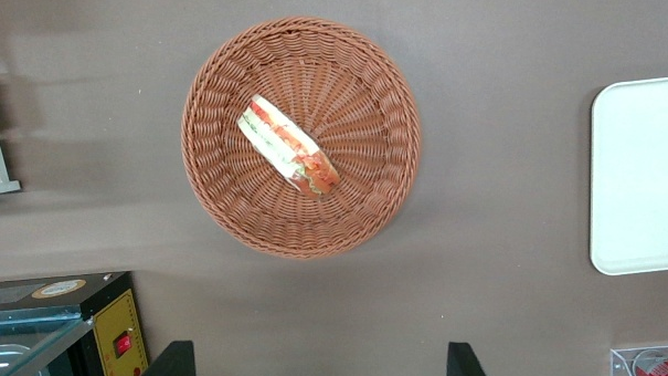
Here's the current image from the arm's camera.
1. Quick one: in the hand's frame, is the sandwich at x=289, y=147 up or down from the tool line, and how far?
Up: 70 mm
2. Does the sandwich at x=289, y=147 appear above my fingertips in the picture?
Yes
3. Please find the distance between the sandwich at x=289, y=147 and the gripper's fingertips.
About 330 mm
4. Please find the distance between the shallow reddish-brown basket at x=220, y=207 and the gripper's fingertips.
About 424 mm
